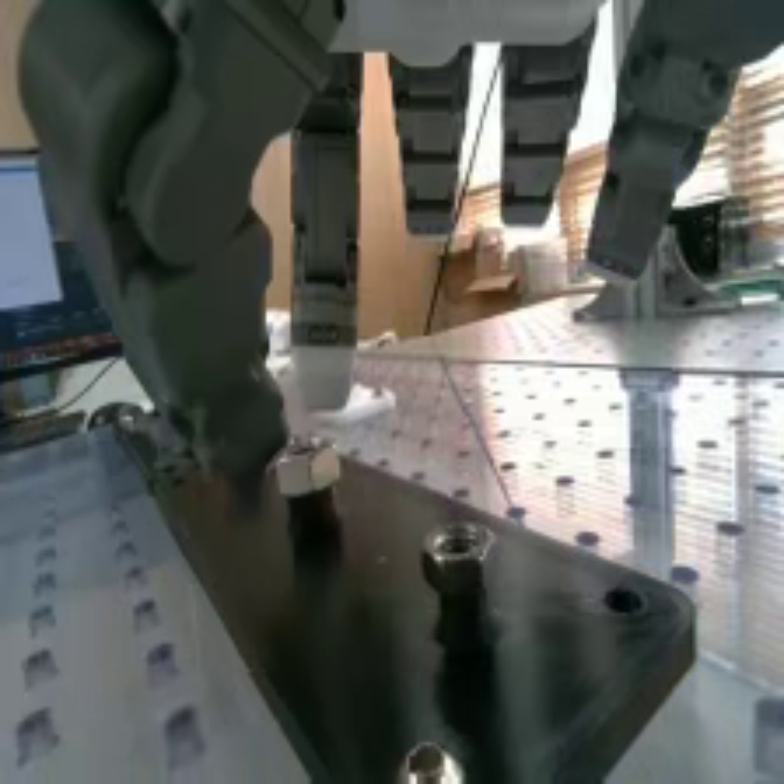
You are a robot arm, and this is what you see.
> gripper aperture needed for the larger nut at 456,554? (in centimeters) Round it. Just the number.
1
